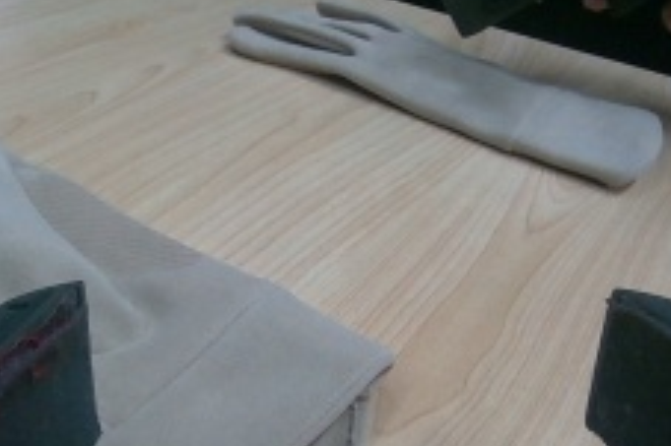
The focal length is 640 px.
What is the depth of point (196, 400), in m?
0.171
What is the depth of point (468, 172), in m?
0.294
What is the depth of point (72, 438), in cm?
9.1
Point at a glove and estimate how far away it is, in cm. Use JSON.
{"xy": [595, 137], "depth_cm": 31.3}
